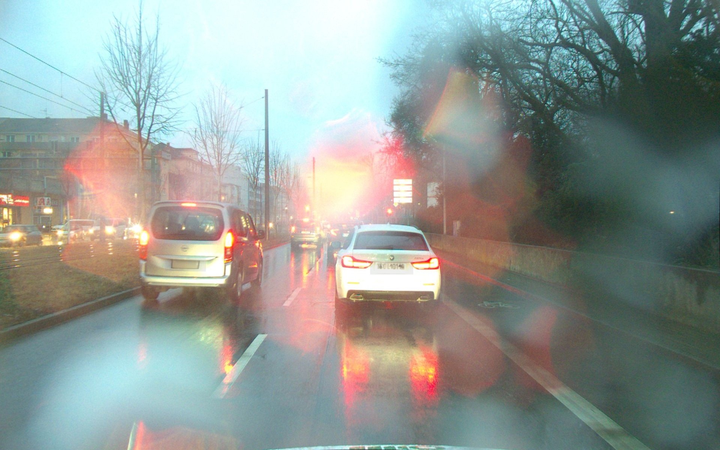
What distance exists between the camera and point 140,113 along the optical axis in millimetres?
16749

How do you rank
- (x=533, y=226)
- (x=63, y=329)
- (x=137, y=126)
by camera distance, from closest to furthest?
(x=63, y=329)
(x=137, y=126)
(x=533, y=226)

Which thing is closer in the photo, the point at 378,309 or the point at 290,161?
the point at 378,309

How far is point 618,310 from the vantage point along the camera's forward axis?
1053 cm

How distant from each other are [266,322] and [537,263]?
8.24 meters

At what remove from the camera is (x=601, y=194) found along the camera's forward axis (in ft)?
54.7

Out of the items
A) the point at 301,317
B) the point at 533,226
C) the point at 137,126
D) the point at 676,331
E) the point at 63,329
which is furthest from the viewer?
the point at 533,226

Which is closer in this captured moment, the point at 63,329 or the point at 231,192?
the point at 63,329

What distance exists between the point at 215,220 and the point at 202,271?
2.81 feet

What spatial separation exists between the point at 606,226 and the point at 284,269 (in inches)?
328

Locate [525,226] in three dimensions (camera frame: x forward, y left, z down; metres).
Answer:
(21.27, -5.61, 0.17)

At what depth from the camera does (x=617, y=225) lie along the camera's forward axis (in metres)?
13.8

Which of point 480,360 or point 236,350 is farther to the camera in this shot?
point 236,350

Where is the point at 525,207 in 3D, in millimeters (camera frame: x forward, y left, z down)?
(21215, -5607, -463)

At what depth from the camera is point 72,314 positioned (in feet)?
29.9

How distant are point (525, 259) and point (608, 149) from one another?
3549 millimetres

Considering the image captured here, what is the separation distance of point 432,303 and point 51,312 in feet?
19.0

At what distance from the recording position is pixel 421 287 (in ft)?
32.1

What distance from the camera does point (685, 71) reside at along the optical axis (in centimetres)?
1461

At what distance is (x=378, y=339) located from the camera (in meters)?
9.67

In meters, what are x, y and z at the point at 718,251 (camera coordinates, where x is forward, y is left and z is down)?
(9.82, -5.72, 0.46)

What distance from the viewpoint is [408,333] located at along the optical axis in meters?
9.72

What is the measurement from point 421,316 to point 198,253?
12.8 feet
